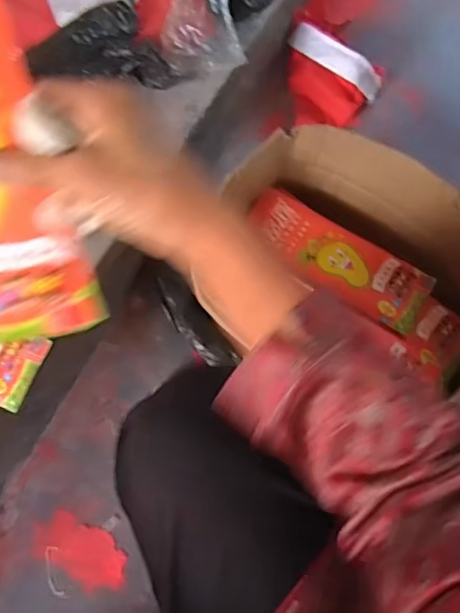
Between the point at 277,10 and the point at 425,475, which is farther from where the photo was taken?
the point at 277,10

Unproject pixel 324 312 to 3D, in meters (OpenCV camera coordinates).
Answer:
(0.048, 0.003, 0.261)

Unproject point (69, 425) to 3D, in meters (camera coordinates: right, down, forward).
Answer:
(-0.235, 0.173, 0.755)

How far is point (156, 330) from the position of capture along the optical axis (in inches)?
32.57

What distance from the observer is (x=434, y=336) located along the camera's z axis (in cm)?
62.0

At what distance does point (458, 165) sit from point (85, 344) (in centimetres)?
76.7

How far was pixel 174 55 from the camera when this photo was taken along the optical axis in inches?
30.59

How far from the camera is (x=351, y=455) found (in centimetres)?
27.0

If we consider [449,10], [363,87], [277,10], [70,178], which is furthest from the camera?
[449,10]

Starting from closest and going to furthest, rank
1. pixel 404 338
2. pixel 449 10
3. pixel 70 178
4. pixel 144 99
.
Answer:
pixel 70 178 < pixel 404 338 < pixel 144 99 < pixel 449 10

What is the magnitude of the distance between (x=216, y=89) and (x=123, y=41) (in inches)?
6.55

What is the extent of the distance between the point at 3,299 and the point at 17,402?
32.0cm

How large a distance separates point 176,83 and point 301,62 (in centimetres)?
29.9

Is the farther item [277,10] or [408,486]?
[277,10]

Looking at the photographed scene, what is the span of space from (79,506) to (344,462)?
567 millimetres

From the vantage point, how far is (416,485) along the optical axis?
0.246 meters

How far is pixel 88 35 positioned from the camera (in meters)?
0.759

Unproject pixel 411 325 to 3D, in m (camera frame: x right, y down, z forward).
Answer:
(0.219, 0.023, 0.622)

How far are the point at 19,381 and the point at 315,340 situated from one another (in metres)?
0.430

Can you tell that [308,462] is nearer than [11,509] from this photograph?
Yes

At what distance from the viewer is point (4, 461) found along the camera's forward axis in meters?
0.669

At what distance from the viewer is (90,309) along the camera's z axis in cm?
31.1

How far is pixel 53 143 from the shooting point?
0.240 metres
